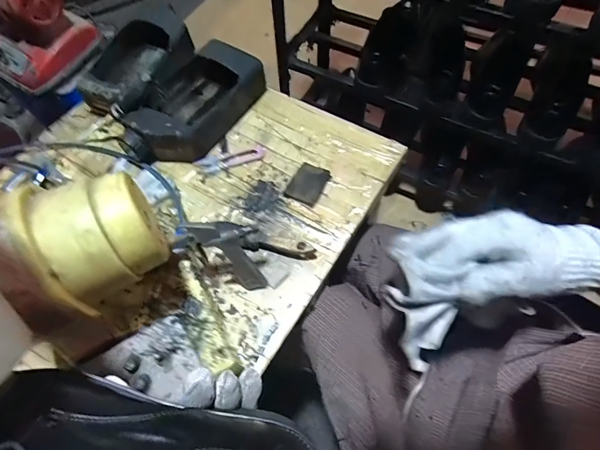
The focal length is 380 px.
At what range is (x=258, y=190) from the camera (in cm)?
54.0

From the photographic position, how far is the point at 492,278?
0.312 m

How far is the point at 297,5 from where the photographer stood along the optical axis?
2.630ft

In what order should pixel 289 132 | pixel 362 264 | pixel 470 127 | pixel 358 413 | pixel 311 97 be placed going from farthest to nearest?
pixel 311 97 → pixel 470 127 → pixel 289 132 → pixel 362 264 → pixel 358 413

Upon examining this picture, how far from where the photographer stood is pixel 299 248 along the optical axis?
471mm

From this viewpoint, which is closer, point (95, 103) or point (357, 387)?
point (357, 387)

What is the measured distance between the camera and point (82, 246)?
291 mm

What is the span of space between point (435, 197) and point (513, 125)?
0.962 ft

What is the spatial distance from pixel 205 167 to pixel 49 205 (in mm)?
275

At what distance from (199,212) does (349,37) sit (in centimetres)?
74.2

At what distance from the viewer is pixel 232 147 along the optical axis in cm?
58.0

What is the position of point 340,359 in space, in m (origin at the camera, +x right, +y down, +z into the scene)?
(0.048, 0.158, 0.446)

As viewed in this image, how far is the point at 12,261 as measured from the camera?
0.269 m

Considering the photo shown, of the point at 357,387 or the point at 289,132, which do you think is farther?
the point at 289,132

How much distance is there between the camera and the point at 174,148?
1.776 feet

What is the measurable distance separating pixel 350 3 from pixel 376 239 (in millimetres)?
662

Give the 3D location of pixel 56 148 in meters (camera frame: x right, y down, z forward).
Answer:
(-0.374, -0.118, 0.584)

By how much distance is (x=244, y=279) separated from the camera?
462 millimetres

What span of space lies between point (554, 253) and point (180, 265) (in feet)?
1.193

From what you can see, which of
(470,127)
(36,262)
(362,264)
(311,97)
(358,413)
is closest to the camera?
(36,262)

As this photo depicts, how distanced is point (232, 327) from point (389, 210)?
0.739 meters

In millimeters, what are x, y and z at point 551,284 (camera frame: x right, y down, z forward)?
(203, 48, 307)

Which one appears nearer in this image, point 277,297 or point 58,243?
point 58,243
